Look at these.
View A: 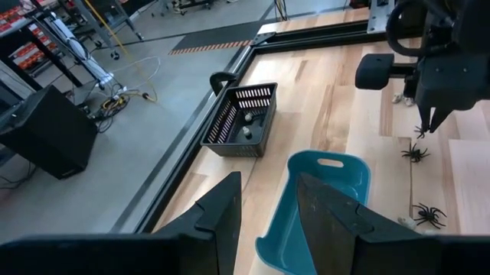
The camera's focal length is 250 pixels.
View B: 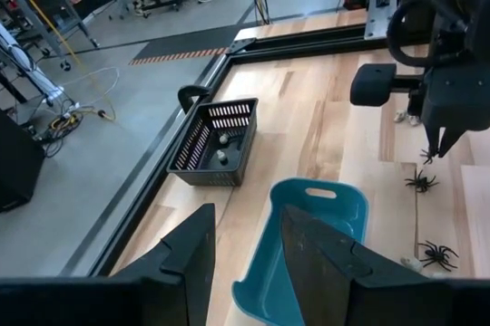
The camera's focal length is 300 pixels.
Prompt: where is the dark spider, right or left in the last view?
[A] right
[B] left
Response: A

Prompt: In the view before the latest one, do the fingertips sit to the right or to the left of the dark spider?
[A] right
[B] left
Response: B

